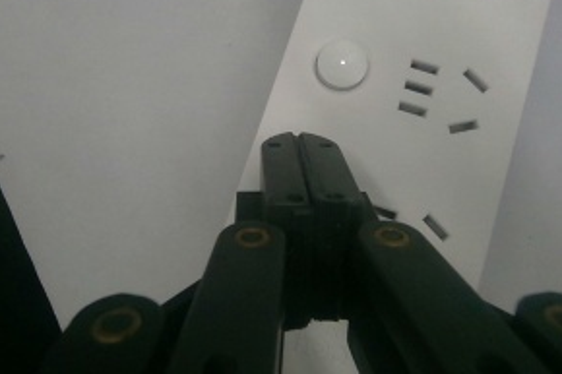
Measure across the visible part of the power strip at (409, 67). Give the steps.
True span ≈ 6.6 cm
Edge pixels: (291, 38), (524, 97)
Span in the image = sqrt((524 - 291)^2 + (97 - 38)^2) = 240 px
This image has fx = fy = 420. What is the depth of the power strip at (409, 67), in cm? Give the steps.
Depth = focal length * true span / span in the image = 420 * 6.6 / 240 = 11.6 cm
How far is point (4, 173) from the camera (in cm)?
15.3
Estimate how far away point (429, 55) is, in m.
0.12
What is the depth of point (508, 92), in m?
0.12
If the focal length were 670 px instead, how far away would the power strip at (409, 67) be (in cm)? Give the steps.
Depth = focal length * true span / span in the image = 670 * 6.6 / 240 = 18.4 cm
